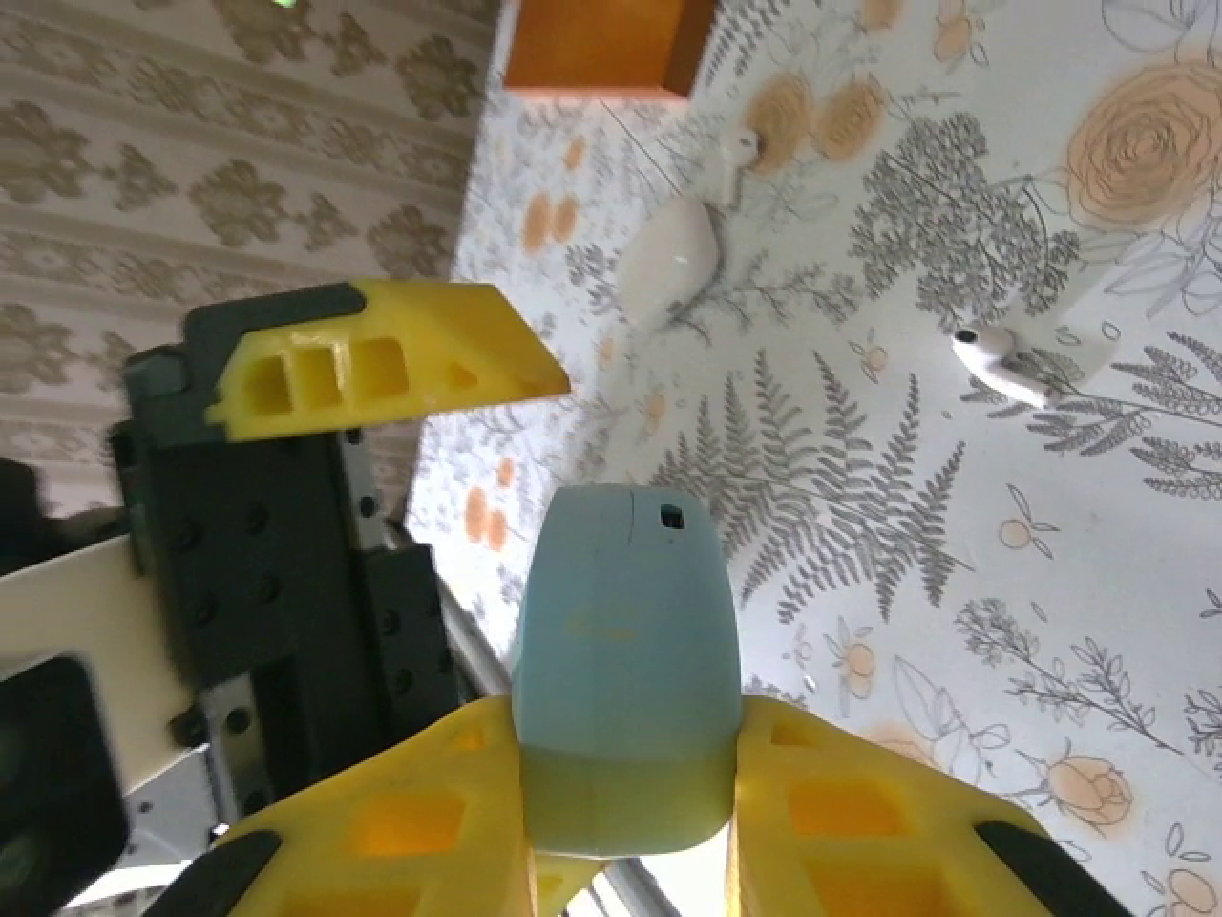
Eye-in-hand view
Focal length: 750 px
Would turning the camera to the right make the stemmed earbud at x=997, y=363 drift toward the edge of the frame?
A: yes B: no
B
The stemmed earbud at x=997, y=363 would end up on which side, left or right, if the picture were turned through 360°?
A: left B: right
B
